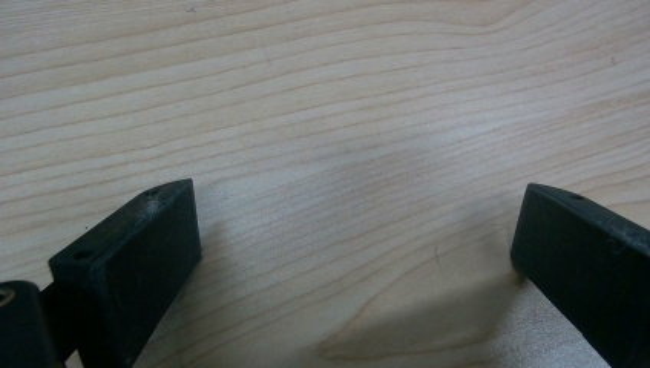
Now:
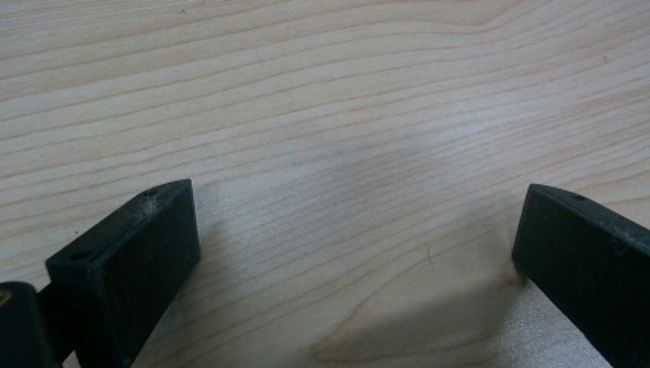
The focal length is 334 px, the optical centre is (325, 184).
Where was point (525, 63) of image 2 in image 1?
[532, 64]
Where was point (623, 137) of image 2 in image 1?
[631, 138]
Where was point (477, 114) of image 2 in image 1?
[485, 114]
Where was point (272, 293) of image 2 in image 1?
[280, 290]
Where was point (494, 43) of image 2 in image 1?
[502, 44]
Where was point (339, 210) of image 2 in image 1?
[347, 209]
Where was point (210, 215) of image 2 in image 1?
[219, 212]
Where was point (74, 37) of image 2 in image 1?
[84, 34]
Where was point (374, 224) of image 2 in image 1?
[382, 223]
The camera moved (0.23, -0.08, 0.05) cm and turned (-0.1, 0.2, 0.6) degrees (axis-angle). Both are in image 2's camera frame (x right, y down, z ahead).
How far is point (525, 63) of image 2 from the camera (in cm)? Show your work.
In image 1: (532, 64)
Lens distortion: small
Without the rotation = (532, 64) rotated by (0.1, -0.2, -0.6) degrees = (529, 61)
Disparity in x = 529 - 525 = 4 px, too small to triangulate
Depth by eye ~ 13.3 cm
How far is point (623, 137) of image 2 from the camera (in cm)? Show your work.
In image 1: (631, 138)
Lens distortion: small
Without the rotation = (631, 138) rotated by (0.1, -0.2, -0.6) degrees = (628, 134)
Disparity in x = 628 - 623 = 5 px, too small to triangulate
Depth by eye ~ 11.9 cm
